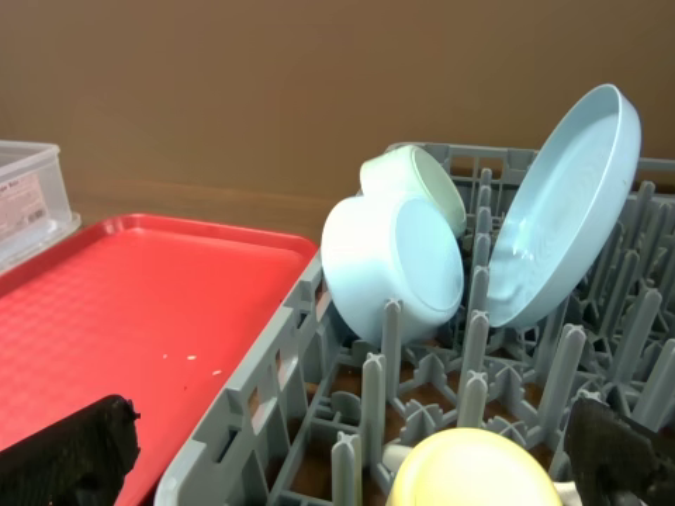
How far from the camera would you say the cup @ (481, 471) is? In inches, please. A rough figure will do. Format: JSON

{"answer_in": 6}

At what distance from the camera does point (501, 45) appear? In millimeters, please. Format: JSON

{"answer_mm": 504}

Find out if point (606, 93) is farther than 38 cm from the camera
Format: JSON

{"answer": false}

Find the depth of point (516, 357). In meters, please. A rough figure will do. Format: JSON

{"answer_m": 0.35}

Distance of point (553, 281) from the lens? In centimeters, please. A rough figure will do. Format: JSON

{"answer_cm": 26}

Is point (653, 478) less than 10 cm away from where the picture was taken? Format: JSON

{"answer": true}

